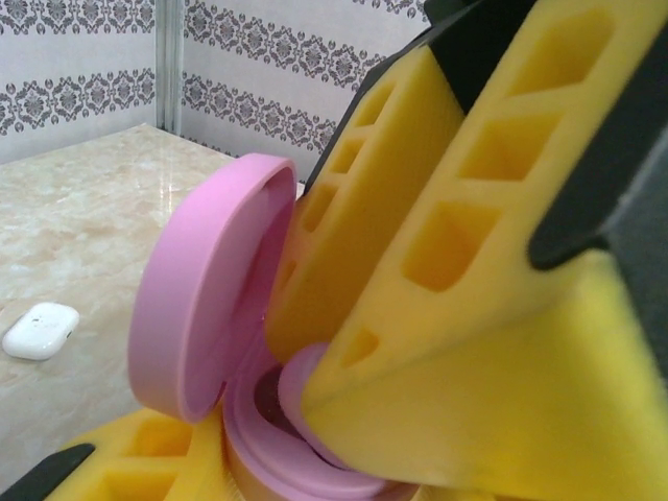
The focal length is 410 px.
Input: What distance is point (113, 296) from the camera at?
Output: It's about 0.433m away.
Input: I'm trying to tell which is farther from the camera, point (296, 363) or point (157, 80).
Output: It's point (157, 80).
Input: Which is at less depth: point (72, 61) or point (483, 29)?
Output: That would be point (483, 29).
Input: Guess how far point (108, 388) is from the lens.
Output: That's 0.347m.
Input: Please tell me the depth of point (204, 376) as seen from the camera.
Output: I'd estimate 0.066m.
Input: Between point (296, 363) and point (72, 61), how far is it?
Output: Close to 0.784m.
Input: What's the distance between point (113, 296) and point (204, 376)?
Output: The distance is about 0.421m.
